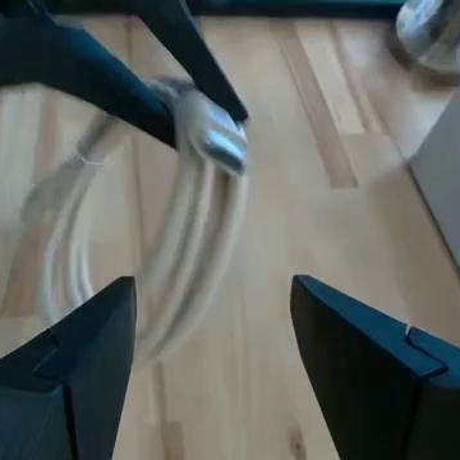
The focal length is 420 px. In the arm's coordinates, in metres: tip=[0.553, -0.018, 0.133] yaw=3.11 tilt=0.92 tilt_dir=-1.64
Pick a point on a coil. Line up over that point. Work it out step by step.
Coil: pixel (185, 256)
Where the gripper would land: (190, 397)
Offset right in the picture ≈ -0.009 m
Offset up in the picture ≈ 0.018 m
Picture right, in the arm's axes = (cos(yaw), sin(yaw)) = (cos(3.11), sin(3.11)) = (-1.000, 0.032)
Picture up, in the arm's axes = (-sin(yaw), cos(yaw)) = (-0.032, -1.000)
Move = offset right × picture right + offset up × picture up = -0.009 × (-1.000, 0.032) + 0.018 × (-0.032, -1.000) = (0.008, -0.018) m
New position = tip + move = (0.553, -0.018) + (0.008, -0.018) = (0.561, -0.036) m
Length of the move = √(0.008² + (-0.018)²) = 0.01970 m
Lined up before moving (within 0.02 m)? 0.01970 < 0.02, so yes
